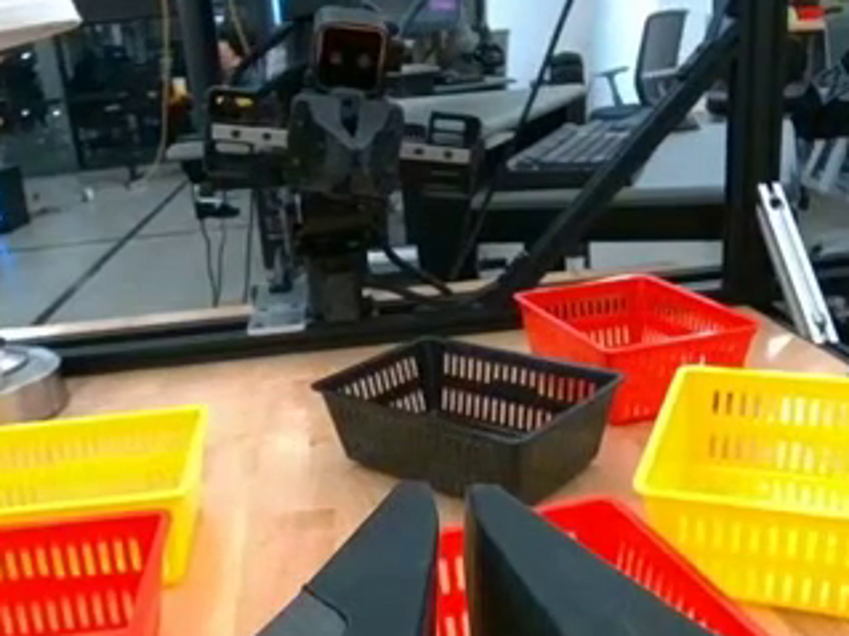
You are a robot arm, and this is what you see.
> Does the black basket located at (453, 395) have a width larger than 10 centimeters?
yes
> Depth-wise, the black basket located at (453, 395) or the yellow basket located at (810, 522): which comes first?
the yellow basket
